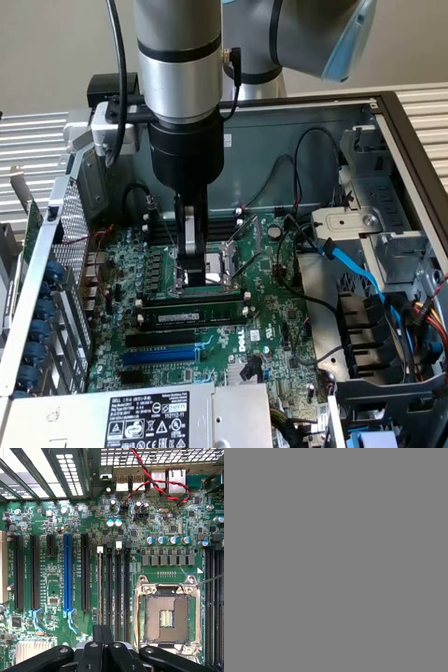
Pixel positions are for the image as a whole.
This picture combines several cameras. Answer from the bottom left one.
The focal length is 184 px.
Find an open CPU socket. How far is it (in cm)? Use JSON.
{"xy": [166, 618], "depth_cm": 21.6}
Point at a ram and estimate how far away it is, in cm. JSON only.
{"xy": [100, 588], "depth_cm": 21.7}
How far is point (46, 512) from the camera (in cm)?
22.6
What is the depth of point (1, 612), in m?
0.23
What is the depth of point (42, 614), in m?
0.23
